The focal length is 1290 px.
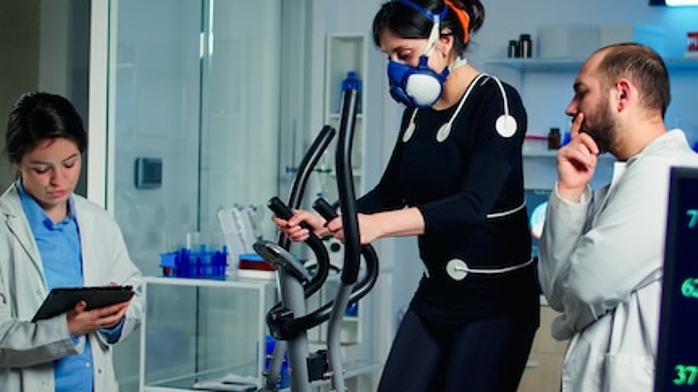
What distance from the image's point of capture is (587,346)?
7.97 ft

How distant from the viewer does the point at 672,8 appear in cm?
556

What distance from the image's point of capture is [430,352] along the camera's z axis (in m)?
2.80

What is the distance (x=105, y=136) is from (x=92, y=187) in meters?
0.19

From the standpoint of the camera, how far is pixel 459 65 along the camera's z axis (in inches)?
111

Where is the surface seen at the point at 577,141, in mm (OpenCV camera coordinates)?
(429, -103, 2412)

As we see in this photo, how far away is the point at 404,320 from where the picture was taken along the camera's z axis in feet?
9.42

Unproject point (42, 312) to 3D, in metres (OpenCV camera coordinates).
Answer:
(-0.64, 0.24, 2.73)

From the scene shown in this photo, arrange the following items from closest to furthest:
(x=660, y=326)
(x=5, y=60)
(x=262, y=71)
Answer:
(x=660, y=326) < (x=5, y=60) < (x=262, y=71)

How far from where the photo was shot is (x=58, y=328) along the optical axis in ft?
8.97

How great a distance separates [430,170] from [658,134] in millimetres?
522

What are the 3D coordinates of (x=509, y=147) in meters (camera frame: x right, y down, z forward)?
(0.34, -0.10, 2.69)

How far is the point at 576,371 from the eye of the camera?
2442 millimetres

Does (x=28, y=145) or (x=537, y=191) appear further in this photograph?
(x=537, y=191)

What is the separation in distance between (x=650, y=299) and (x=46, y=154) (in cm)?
135

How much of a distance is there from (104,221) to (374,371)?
8.39ft

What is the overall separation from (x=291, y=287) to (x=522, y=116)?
1.99 ft

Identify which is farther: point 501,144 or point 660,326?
point 501,144

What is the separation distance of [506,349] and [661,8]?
323 cm

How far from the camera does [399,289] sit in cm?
566

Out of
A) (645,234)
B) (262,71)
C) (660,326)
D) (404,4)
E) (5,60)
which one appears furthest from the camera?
(262,71)

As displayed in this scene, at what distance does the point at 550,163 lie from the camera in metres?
5.69
